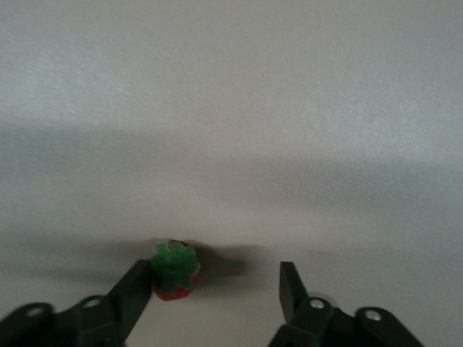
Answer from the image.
Where does the strawberry at pixel [174, 271] lie vertically with respect to the gripper's line of approach, according to the wrist camera? Answer in a sentence. I'd say 0.5 in up.
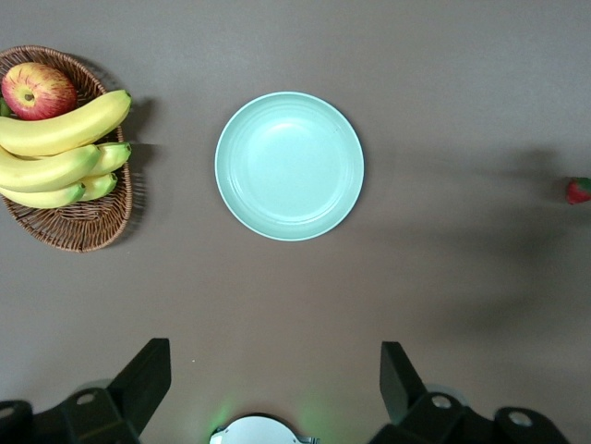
Where does the mint-green plate at pixel [289, 166] lie vertically with respect to the gripper's line of approach, according to the wrist camera? Answer in a sentence. I'd say 4.5 in up.
